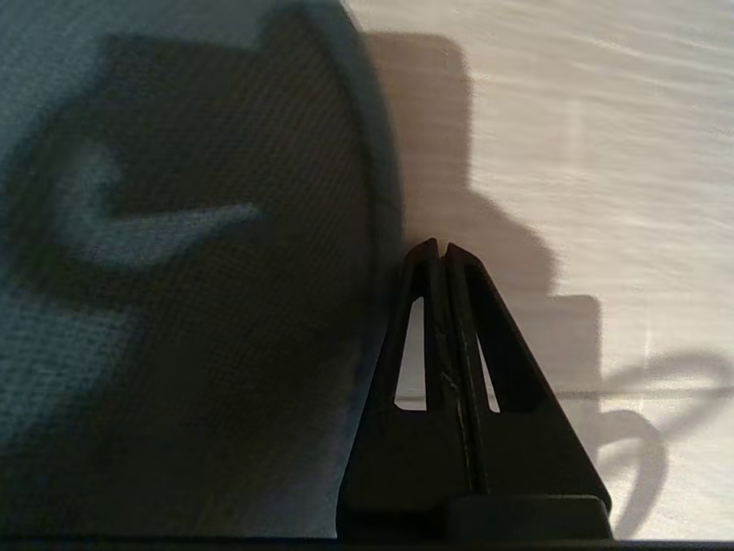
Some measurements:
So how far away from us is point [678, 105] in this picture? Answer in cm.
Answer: 10.4 cm
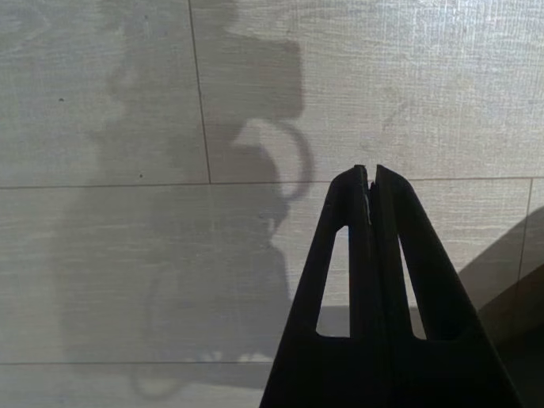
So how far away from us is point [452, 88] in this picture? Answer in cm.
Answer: 40.8 cm
